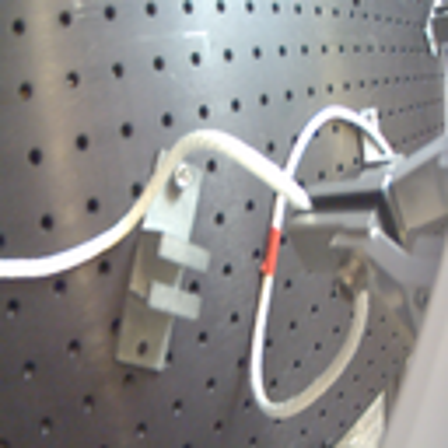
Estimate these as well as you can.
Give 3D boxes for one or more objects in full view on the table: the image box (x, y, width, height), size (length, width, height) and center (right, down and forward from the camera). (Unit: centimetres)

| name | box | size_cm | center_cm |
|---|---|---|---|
| metal bracket | [116, 164, 94, 207] | [8.8, 3.1, 2.9] | [-2.9, 1.7, 18.9] |

